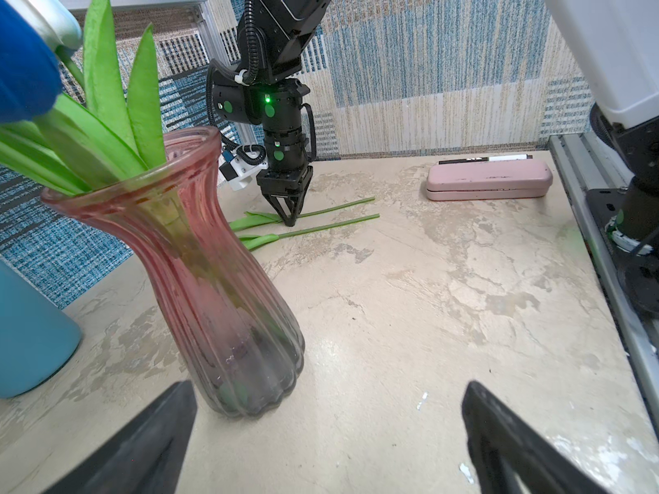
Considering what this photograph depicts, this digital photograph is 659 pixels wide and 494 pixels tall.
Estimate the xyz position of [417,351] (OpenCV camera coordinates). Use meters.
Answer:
(0.084, 0.093, 0.268)

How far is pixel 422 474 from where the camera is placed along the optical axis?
0.200 metres

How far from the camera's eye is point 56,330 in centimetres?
34.9

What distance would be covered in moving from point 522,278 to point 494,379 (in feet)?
0.403

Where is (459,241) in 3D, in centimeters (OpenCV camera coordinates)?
(17.2, -0.7, 37.0)

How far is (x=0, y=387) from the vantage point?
31.8 centimetres

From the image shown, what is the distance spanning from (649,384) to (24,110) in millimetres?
378

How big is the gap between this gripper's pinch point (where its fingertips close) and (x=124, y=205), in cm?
12.5

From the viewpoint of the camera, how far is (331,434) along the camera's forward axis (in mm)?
231

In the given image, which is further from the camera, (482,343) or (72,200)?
(482,343)

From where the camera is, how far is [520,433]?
73 mm

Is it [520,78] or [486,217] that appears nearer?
[486,217]

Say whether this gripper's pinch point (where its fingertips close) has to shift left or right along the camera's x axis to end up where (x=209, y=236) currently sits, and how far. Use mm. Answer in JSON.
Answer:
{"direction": "left", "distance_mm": 76}

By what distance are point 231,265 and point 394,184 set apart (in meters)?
0.405

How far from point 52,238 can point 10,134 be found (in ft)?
1.565

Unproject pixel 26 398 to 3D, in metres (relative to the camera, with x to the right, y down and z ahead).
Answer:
(-0.362, 0.170, 0.328)

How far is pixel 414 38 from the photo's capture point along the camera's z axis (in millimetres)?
526

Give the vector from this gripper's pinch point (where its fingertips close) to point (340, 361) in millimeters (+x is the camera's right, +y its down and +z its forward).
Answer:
(12, 58, 183)

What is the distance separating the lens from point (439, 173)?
1.507ft

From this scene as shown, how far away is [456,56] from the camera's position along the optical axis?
516 millimetres

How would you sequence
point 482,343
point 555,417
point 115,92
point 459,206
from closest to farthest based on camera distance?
point 115,92
point 555,417
point 482,343
point 459,206

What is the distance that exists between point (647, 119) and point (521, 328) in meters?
0.189

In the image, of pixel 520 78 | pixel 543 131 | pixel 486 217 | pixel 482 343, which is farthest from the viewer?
pixel 543 131

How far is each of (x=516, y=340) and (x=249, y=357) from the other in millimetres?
236

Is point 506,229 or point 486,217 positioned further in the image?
point 486,217

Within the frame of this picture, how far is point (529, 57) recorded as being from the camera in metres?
0.478

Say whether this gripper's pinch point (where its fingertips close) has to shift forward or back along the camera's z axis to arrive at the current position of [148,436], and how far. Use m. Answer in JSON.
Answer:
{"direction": "back", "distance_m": 0.026}
